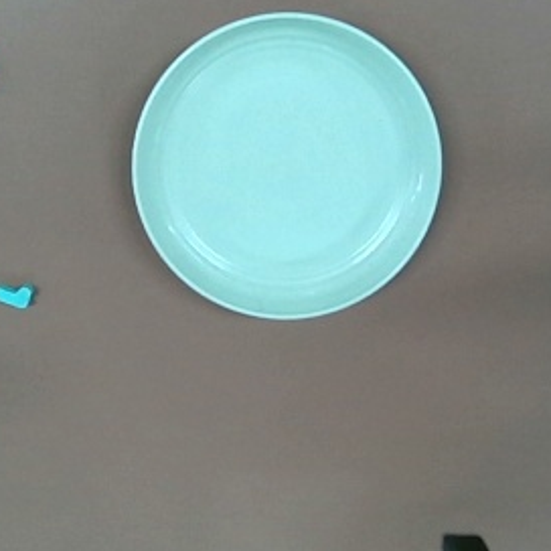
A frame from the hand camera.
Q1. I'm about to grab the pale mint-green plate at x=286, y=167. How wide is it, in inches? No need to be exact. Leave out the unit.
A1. 8

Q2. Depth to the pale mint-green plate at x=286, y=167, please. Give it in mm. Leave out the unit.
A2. 524

